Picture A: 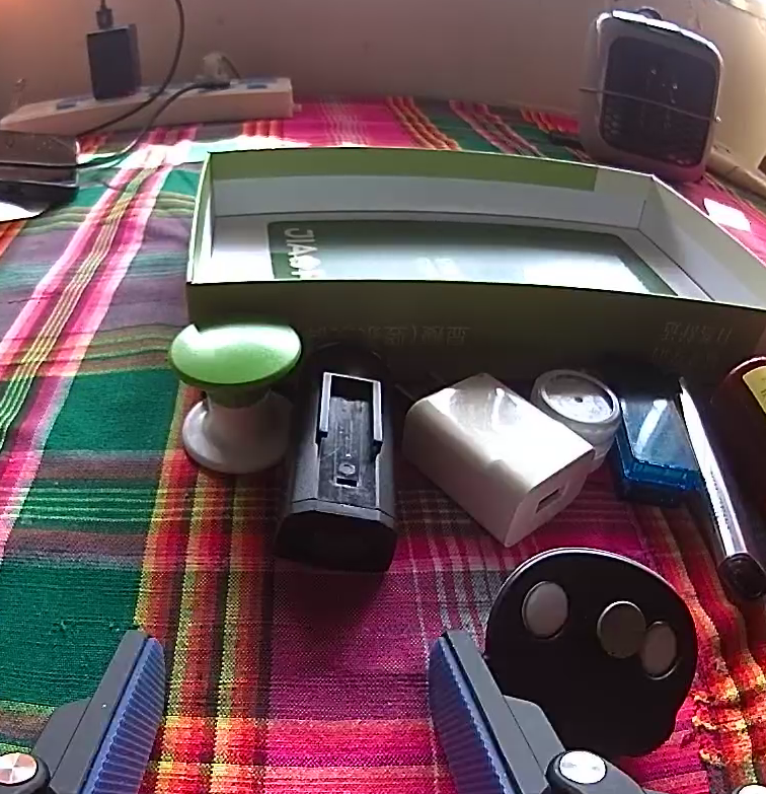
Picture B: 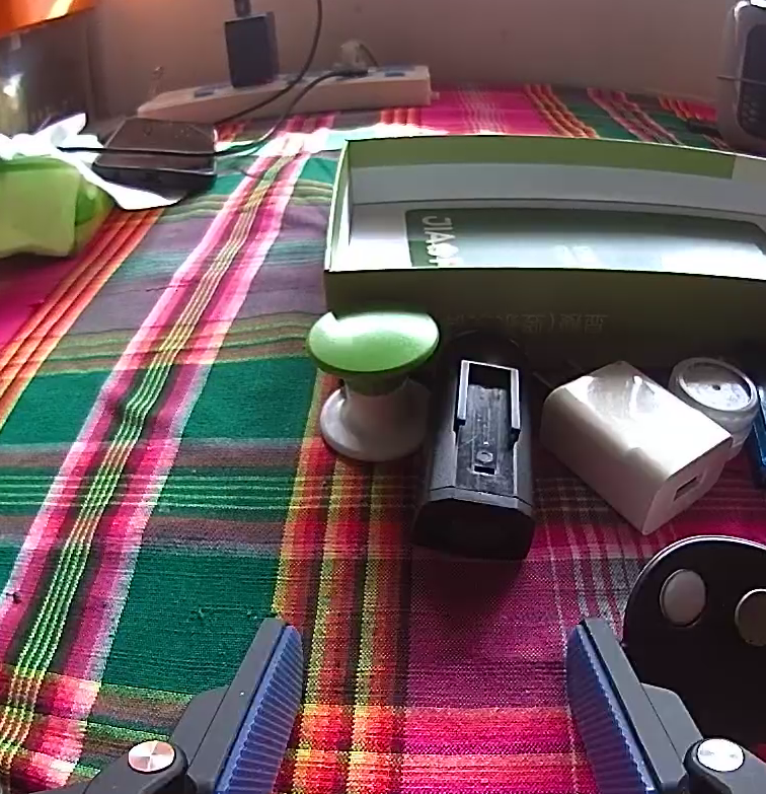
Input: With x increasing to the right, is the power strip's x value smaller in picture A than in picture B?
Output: Yes.
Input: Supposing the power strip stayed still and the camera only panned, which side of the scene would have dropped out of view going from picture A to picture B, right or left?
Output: Right.
